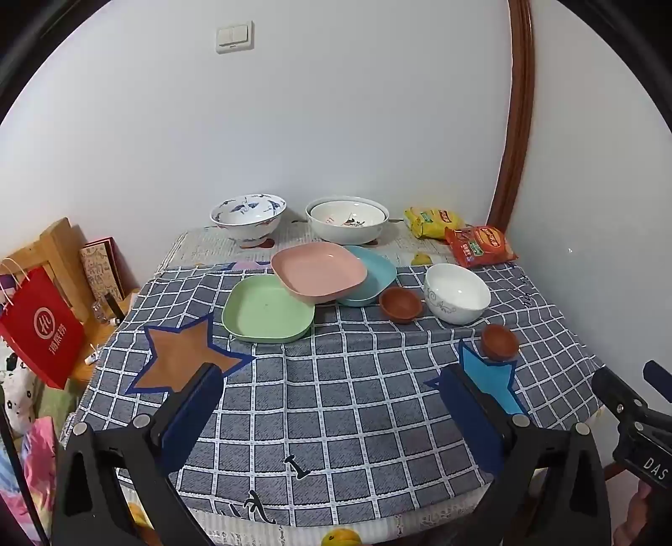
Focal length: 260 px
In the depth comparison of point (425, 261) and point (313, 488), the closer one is point (313, 488).
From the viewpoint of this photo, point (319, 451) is 247 mm away.
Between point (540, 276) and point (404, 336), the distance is 575 mm.
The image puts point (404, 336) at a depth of 359 mm.
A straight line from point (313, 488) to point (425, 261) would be 483 mm long.
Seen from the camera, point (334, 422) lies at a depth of 276 mm.
